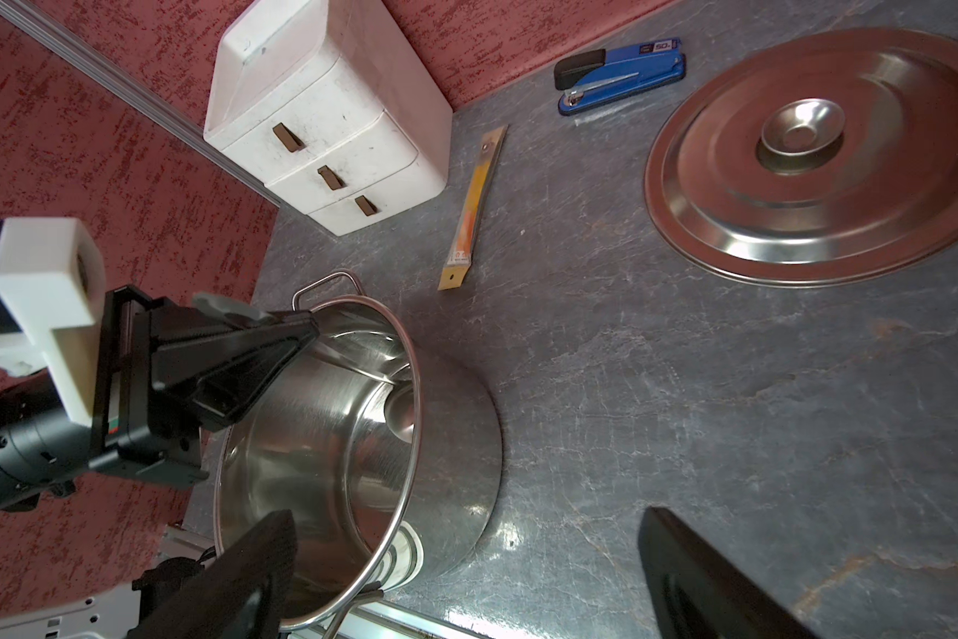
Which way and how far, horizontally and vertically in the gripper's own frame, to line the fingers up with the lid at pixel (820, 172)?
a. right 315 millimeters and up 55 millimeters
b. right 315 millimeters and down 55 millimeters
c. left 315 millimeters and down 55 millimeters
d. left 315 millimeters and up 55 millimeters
a.
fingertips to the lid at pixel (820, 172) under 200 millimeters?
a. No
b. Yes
a.
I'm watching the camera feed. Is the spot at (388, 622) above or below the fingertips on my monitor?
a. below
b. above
a.
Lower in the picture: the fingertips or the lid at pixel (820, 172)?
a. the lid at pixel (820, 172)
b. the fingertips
b.
